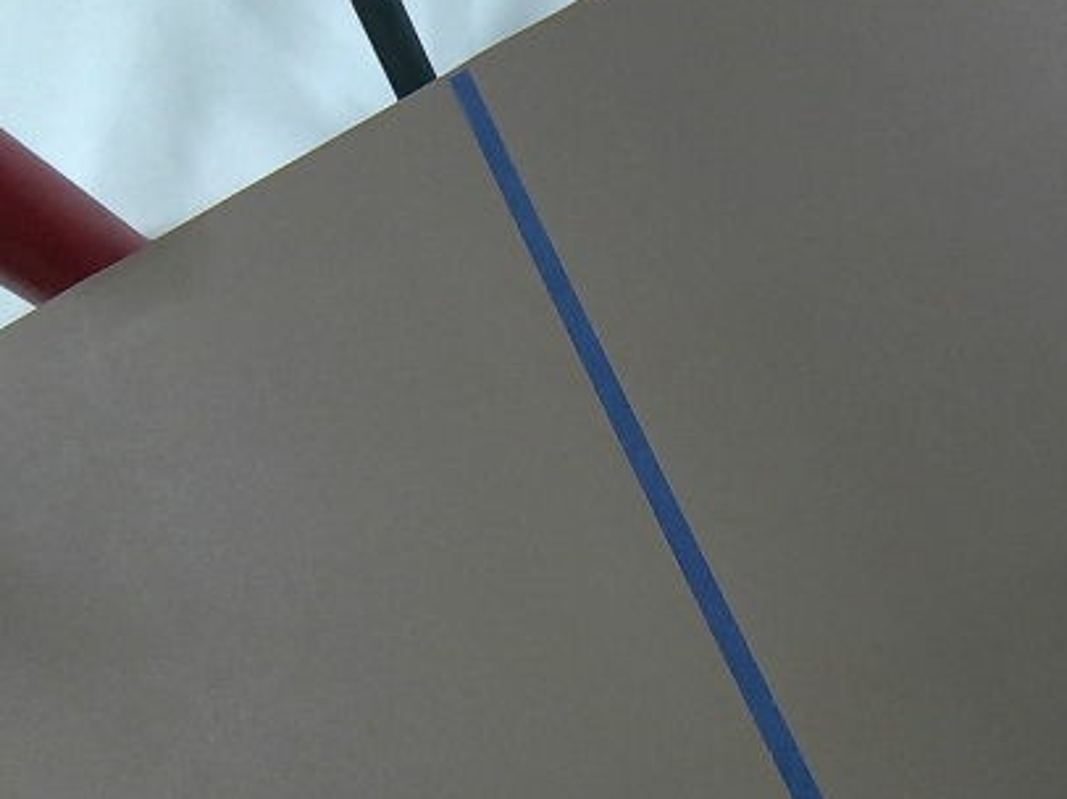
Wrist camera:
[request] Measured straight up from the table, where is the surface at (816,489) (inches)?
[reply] 0
